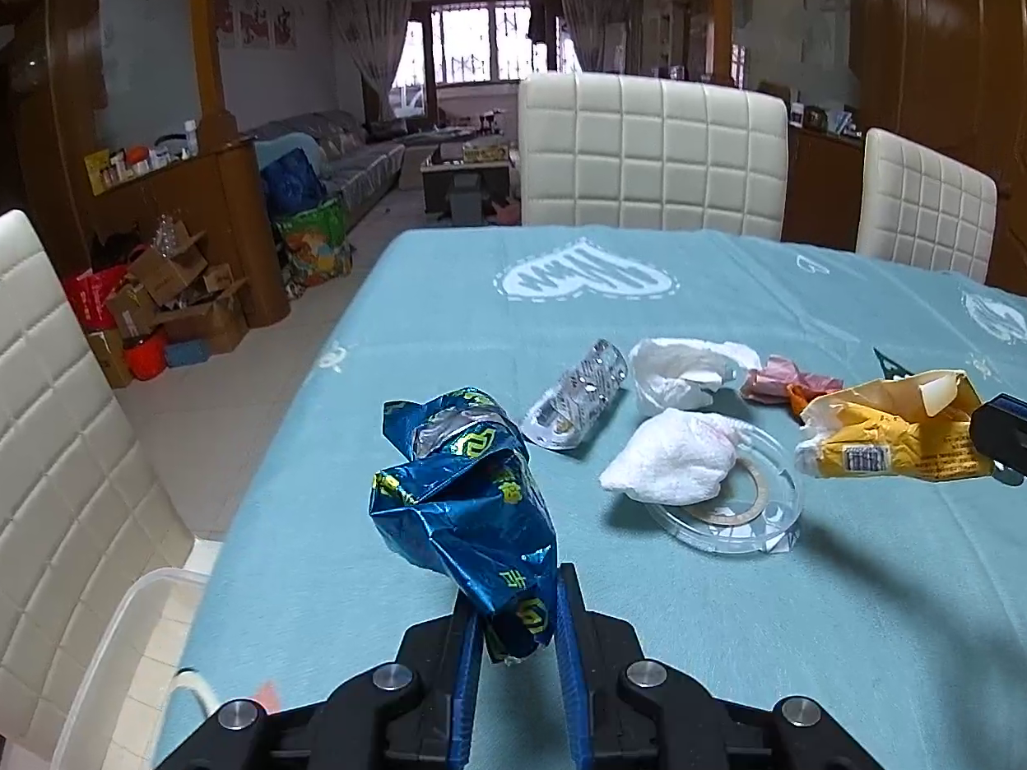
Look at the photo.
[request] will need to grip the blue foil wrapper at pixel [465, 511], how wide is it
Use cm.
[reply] I'd say 3.4cm.
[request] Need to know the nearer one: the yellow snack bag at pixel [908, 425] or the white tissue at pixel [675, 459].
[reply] Closer: the yellow snack bag
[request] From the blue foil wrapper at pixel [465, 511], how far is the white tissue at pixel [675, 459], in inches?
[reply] Around 5.7in.
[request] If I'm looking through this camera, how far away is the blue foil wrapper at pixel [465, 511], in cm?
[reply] It's roughly 9.8cm from the lens.
